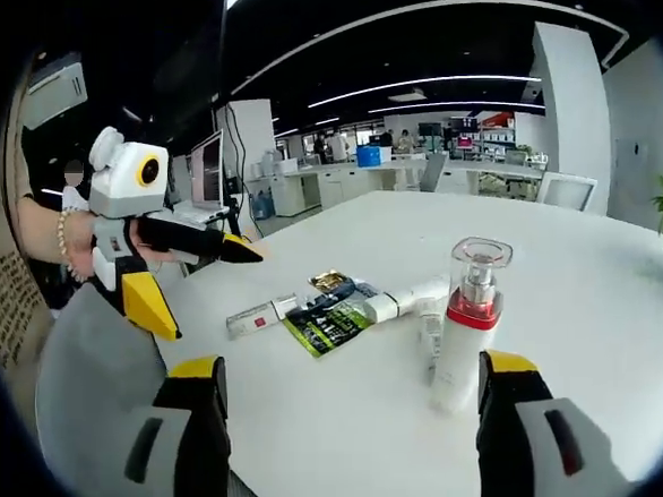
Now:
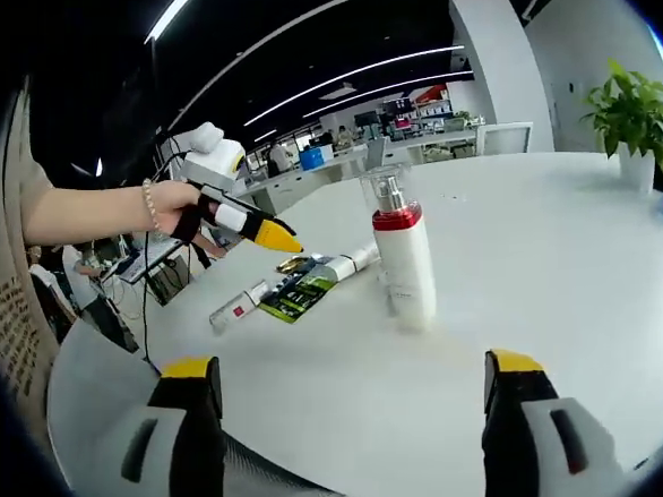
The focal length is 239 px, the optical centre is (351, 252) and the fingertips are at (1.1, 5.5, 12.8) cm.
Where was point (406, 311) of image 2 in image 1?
[442, 391]
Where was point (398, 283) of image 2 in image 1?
[448, 372]
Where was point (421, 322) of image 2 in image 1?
[454, 405]
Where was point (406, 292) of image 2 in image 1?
[453, 381]
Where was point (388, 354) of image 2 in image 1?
[410, 431]
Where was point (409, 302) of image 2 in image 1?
[450, 388]
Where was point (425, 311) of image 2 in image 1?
[463, 401]
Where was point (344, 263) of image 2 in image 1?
[387, 305]
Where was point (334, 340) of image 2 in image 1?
[357, 394]
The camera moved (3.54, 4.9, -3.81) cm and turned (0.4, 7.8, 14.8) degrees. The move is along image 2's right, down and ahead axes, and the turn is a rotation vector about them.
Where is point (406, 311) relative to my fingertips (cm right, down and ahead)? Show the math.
In image 1: (442, 391)
Lens distortion: too large to triangulate
Depth by eye: about 22.5 cm
Right of the camera: about 5.4 cm
Down from the camera: about 5.9 cm
Offset = (right, down, depth) - fingertips = (5.4, 5.9, 22.5) - (1.1, 5.5, 12.8) = (4.3, 0.4, 9.7) cm
Between the fingers? no
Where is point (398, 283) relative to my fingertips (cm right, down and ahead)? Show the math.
In image 1: (448, 372)
Lens distortion: too large to triangulate
Depth by eye: about 21.1 cm
Right of the camera = (x - centre x) * depth / focal length = (398 - 351) * 21.1 / 239 = 4.1 cm
Down from the camera = (y - centre y) * depth / focal length = (283 - 252) * 21.1 / 239 = 2.7 cm
Offset = (right, down, depth) - fingertips = (4.1, 2.7, 21.1) - (1.1, 5.5, 12.8) = (3.0, -2.8, 8.3) cm
Between the fingers? no
